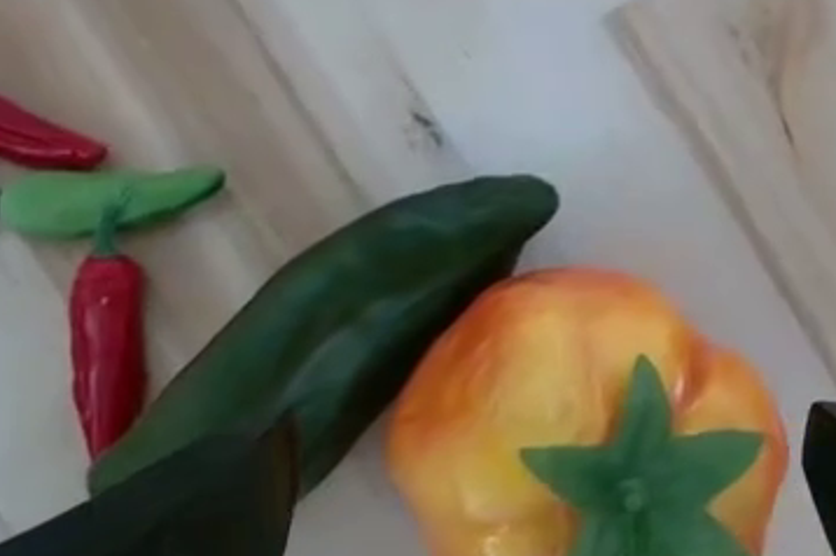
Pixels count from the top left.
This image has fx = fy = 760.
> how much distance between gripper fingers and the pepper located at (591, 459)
Close to 0.024 meters.
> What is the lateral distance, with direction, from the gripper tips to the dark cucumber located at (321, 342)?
Probably 0.048 meters left.
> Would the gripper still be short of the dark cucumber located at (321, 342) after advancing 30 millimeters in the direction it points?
Yes
